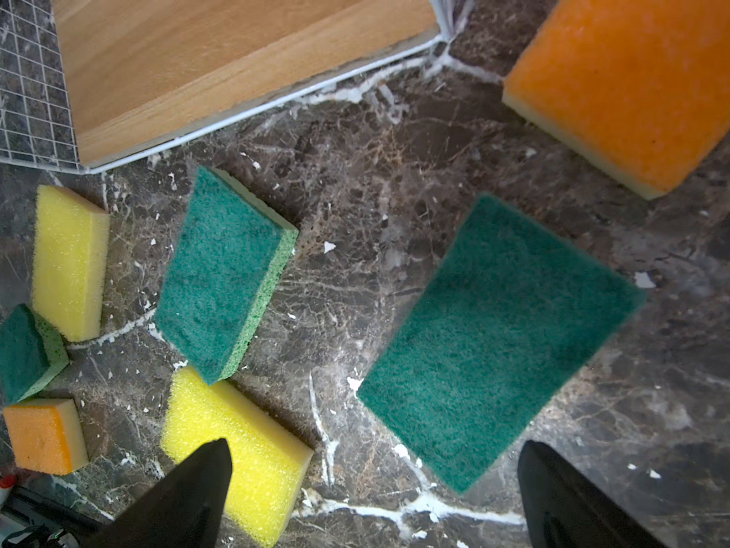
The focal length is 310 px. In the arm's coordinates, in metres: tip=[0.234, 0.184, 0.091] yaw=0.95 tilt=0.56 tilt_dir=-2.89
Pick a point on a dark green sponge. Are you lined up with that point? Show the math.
Dark green sponge: at (519, 307)
Spot straight below the gripper: (423, 379)
Error right in the image ≈ 0.041 m
Error up in the image ≈ 0.037 m
Image right, in the arm's axes = (cos(yaw), sin(yaw)) = (cos(0.95), sin(0.95)) = (0.582, 0.813)
Image up, in the arm's axes = (-sin(yaw), cos(yaw)) = (-0.813, 0.582)
Move = error right * image right + error up * image up = 0.041 * (0.582, 0.813) + 0.037 * (-0.813, 0.582) = (-0.006, 0.055) m
New position = tip + move = (0.234, 0.184) + (-0.006, 0.055) = (0.228, 0.239) m
Distance to move = sqrt((-0.006)^2 + 0.055^2) = 0.055 m
Lined up (within 0.02 m)? 0.055 >= 0.02, so no
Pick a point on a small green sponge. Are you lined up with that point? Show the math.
Small green sponge: at (237, 240)
Spot straight below the gripper: (423, 379)
Error right in the image ≈ -0.115 m
Error up in the image ≈ 0.064 m
Image right, in the arm's axes = (cos(yaw), sin(yaw)) = (cos(0.95), sin(0.95)) = (0.582, 0.813)
Image up, in the arm's axes = (-sin(yaw), cos(yaw)) = (-0.813, 0.582)
Move = error right * image right + error up * image up = -0.115 * (0.582, 0.813) + 0.064 * (-0.813, 0.582) = (-0.119, -0.056) m
New position = tip + move = (0.234, 0.184) + (-0.119, -0.056) = (0.115, 0.128) m
Distance to move = sqrt((-0.119)^2 + (-0.056)^2) = 0.132 m
Lined up (within 0.02 m)? 0.132 >= 0.02, so no
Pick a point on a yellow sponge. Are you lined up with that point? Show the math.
Yellow sponge: at (72, 221)
Spot straight below the gripper: (423, 379)
Error right in the image ≈ -0.295 m
Error up in the image ≈ 0.081 m
Image right, in the arm's axes = (cos(yaw), sin(yaw)) = (cos(0.95), sin(0.95)) = (0.582, 0.813)
Image up, in the arm's axes = (-sin(yaw), cos(yaw)) = (-0.813, 0.582)
Move = error right * image right + error up * image up = -0.295 * (0.582, 0.813) + 0.081 * (-0.813, 0.582) = (-0.238, -0.193) m
New position = tip + move = (0.234, 0.184) + (-0.238, -0.193) = (-0.004, -0.009) m
Distance to move = sqrt((-0.238)^2 + (-0.193)^2) = 0.306 m
Lined up (within 0.02 m)? 0.306 >= 0.02, so no
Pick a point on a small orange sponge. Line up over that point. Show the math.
Small orange sponge: at (42, 421)
Spot straight below the gripper: (423, 379)
Error right in the image ≈ -0.406 m
Error up in the image ≈ -0.110 m
Image right, in the arm's axes = (cos(yaw), sin(yaw)) = (cos(0.95), sin(0.95)) = (0.582, 0.813)
Image up, in the arm's axes = (-sin(yaw), cos(yaw)) = (-0.813, 0.582)
Move = error right * image right + error up * image up = -0.406 * (0.582, 0.813) + (-0.110) * (-0.813, 0.582) = (-0.147, -0.394) m
New position = tip + move = (0.234, 0.184) + (-0.147, -0.394) = (0.087, -0.210) m
Distance to move = sqrt((-0.147)^2 + (-0.394)^2) = 0.421 m
Lined up already (within 0.02 m)? 0.421 >= 0.02, so no
